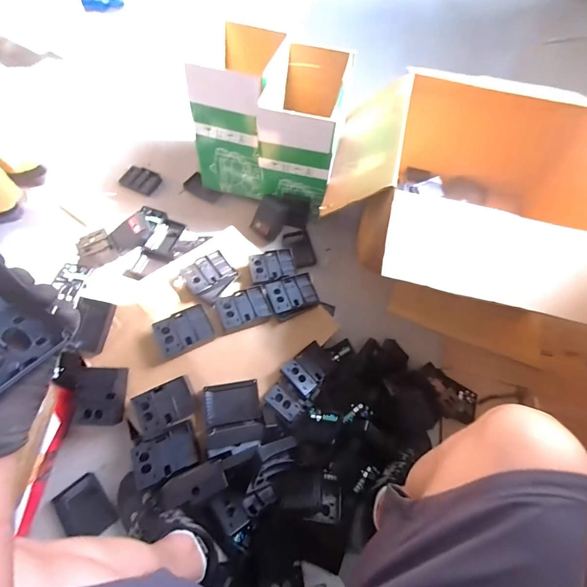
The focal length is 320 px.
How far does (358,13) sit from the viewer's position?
1831 mm

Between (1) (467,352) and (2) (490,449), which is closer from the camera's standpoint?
(2) (490,449)

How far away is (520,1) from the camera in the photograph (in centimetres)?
188.0

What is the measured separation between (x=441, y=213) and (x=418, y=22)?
1.918 m

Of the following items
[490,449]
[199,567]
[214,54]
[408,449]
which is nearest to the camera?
[490,449]

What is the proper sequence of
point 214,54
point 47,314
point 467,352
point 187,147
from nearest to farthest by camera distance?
point 47,314 < point 467,352 < point 187,147 < point 214,54

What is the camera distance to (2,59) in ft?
3.522

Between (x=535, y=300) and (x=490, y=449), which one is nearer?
(x=490, y=449)

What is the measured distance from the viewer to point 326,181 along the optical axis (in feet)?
3.024

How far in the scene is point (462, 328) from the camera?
92.8cm

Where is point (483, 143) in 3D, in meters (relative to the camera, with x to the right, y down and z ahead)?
(0.637, -0.504, 1.068)

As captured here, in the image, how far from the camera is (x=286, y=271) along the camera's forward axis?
85.1 cm

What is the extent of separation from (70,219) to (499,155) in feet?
4.552

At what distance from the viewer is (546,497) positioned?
1.098ft

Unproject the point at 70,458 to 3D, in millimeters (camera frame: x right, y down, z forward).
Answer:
(-485, 359, 693)

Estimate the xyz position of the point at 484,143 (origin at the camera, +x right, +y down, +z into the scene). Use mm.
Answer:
(640, -503, 1068)

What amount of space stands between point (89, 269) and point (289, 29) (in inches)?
67.53

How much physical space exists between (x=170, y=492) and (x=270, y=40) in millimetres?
1249

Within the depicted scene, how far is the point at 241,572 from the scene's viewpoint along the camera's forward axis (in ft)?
2.109

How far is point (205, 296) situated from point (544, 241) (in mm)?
760

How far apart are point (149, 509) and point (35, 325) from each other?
0.581 meters

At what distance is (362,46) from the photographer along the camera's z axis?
1.932 m
